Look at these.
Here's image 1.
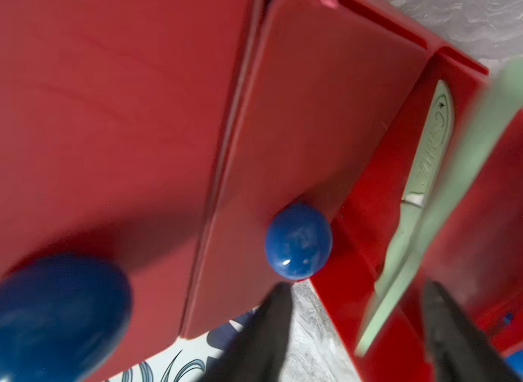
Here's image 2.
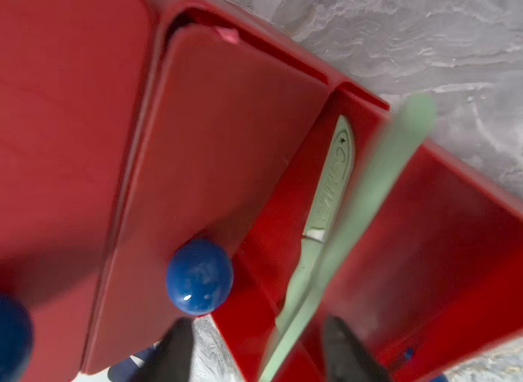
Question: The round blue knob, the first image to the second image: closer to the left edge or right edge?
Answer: left edge

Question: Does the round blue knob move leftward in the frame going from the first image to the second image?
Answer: yes

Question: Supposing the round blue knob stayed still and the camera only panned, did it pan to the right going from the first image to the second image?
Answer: yes

